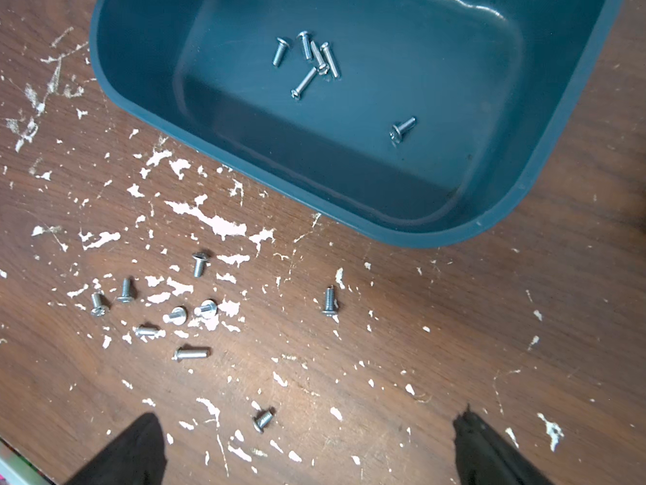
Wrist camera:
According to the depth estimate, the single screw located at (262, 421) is 8 inches from the camera.
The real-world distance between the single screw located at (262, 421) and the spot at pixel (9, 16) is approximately 16 inches.
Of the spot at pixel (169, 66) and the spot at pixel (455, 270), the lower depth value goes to the spot at pixel (455, 270).
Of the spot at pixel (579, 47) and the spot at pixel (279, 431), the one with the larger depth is the spot at pixel (279, 431).
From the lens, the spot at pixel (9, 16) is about 11 inches away.
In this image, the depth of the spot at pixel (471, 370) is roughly 8 inches.
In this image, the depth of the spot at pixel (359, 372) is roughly 8 inches.
